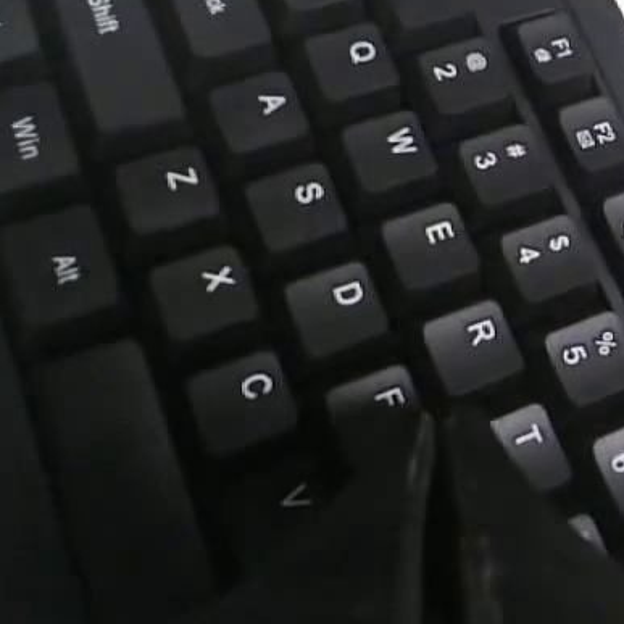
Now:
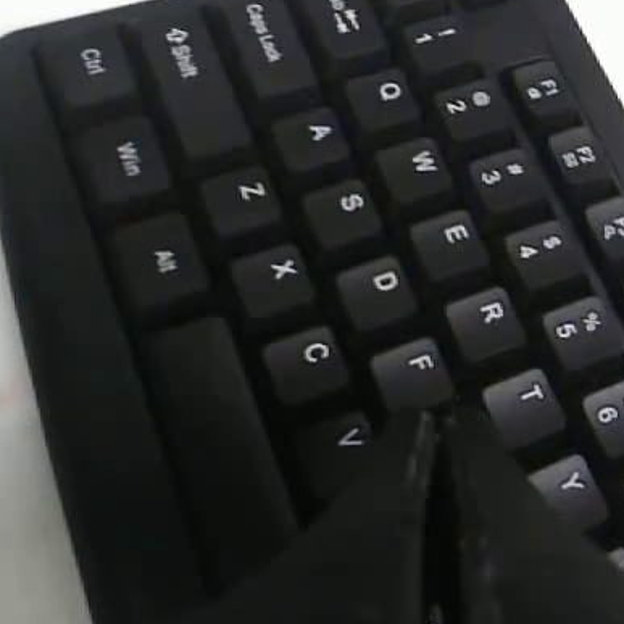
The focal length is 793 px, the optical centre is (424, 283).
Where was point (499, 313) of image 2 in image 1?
[489, 333]
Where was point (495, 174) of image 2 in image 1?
[491, 157]
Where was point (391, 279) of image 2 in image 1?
[355, 291]
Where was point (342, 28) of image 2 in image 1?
out of view
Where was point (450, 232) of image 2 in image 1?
[432, 231]
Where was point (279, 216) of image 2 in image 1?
[216, 211]
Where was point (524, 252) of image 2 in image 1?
[524, 255]
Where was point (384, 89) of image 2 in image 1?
[355, 49]
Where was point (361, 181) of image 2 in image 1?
[322, 165]
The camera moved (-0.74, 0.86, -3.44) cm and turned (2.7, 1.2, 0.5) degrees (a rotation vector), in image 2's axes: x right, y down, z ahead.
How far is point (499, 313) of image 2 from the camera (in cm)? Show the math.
Same point in image 1: (489, 333)
Lens distortion: small
Without the rotation = (489, 333) rotated by (-2.7, -1.2, -0.5) degrees = (473, 370)
Parallax in y = 370 - 313 = 57 px
Pixels from centre = 370 - 283 = 87 px
Depth = (focal length * move down - pixels from centre * move ahead) / parallax = (793 * 0.86 - 87 * (-3.44)) / 57 = (681.98 - (-299.28)) / 57 = 981.26 / 57 = 17.2 cm
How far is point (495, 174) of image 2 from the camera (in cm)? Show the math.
Same point in image 1: (491, 157)
Lens distortion: small
Without the rotation = (491, 157) rotated by (-2.7, -1.2, -0.5) degrees = (473, 195)
Parallax in x = 473 - 495 = -22 px
Pixels from centre = 473 - 424 = 49 px
Depth = (focal length * move right - pixels from centre * move ahead) / parallax = (793 * (-0.74) - 49 * (-3.44)) / (-22) = (-586.82 - (-168.56)) / (-22) = -418.26 / (-22) = 19.0 cm
